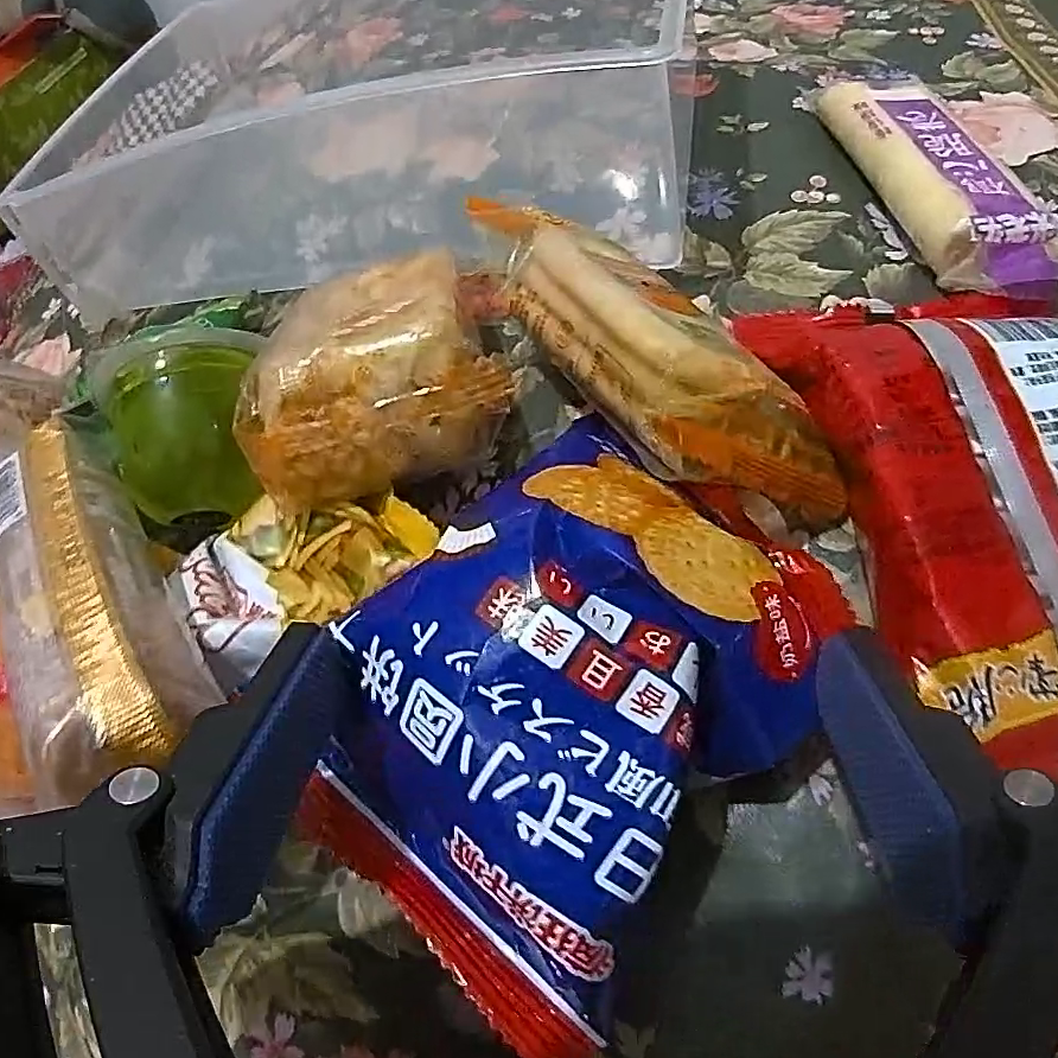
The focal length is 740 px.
Query: Is the fried snack bag at (x=623, y=332) too wide to go between the gripper's fingers at their full opening of 1.6cm? Yes or no?
Result: Yes
Query: How must the dark green floral cloth at (x=760, y=1056) translate in the camera frame (left/right, up/down, forward/back) to arrive where the fried snack bag at (x=623, y=332) is? Answer in cm.
Result: 2cm left, 12cm up and 5cm forward
